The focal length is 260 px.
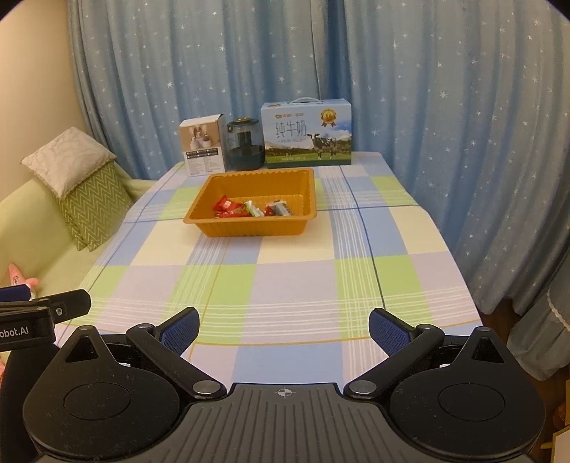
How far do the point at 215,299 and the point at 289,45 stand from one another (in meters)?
0.863

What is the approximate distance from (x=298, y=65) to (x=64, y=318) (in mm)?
965

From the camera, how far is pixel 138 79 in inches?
42.59

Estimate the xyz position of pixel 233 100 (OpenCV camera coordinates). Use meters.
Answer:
(-0.222, -0.635, 1.024)

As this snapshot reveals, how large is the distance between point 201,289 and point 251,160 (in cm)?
50.5

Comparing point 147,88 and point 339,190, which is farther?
point 147,88

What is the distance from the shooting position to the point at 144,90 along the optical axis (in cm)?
112.7

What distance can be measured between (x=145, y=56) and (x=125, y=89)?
0.227 m

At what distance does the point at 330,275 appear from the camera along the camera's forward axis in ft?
1.545

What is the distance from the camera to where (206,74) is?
3.187ft

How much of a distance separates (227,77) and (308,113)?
496 millimetres

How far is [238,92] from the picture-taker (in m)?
0.999

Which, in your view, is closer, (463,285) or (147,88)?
(463,285)

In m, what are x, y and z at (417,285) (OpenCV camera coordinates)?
(0.234, 0.069, 0.425)

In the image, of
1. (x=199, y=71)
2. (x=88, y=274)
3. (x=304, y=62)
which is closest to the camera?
(x=88, y=274)

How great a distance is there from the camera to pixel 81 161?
105.1cm

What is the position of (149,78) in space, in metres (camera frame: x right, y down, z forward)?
(-0.719, -0.893, 1.075)

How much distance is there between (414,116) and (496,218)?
2.015 feet

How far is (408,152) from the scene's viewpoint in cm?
91.0

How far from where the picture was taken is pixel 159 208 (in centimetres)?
71.5

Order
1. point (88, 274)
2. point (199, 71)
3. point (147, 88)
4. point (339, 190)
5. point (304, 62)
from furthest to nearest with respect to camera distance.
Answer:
point (147, 88) → point (199, 71) → point (304, 62) → point (339, 190) → point (88, 274)

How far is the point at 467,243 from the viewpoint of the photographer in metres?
1.125

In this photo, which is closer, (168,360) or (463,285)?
(168,360)
